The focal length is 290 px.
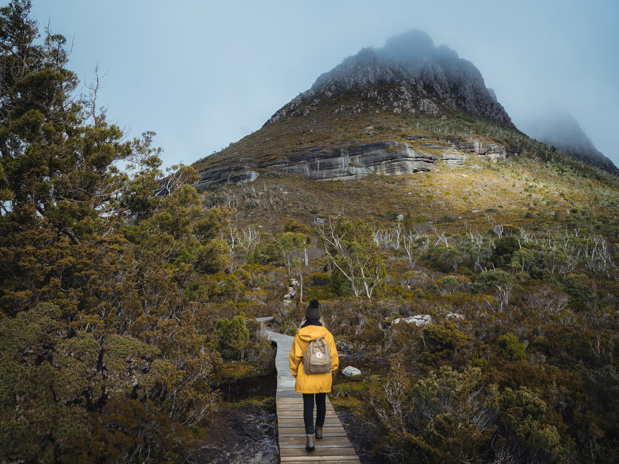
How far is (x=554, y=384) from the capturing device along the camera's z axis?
478cm

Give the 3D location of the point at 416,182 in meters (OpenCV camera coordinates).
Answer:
(23.19, -10.84, 64.88)

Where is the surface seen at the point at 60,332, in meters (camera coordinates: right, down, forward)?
(-3.14, 1.27, 3.65)

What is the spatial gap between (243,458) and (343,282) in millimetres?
13482

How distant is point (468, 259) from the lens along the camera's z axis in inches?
1001

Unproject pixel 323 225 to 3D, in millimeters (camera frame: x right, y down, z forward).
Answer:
(1515, -708, 32514)

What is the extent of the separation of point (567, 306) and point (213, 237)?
1460 cm

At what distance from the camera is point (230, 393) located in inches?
285

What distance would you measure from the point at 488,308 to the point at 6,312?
48.2 feet

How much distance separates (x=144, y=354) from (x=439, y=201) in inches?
2243

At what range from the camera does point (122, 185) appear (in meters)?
7.23

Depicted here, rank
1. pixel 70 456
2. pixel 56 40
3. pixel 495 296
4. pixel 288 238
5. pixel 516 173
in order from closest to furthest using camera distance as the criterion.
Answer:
pixel 70 456, pixel 56 40, pixel 495 296, pixel 288 238, pixel 516 173

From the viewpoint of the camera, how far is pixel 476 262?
23415mm

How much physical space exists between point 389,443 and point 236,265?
20702 millimetres

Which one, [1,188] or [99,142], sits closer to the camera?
[1,188]

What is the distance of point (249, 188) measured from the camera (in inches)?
2547

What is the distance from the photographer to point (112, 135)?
22.0ft

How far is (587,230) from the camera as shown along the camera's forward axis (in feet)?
112

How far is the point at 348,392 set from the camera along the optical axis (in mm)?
6987

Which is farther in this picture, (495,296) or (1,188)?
(495,296)

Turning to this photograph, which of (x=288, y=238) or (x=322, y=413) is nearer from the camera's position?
(x=322, y=413)

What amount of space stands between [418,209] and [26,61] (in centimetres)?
5131

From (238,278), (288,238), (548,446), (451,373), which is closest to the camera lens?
(548,446)
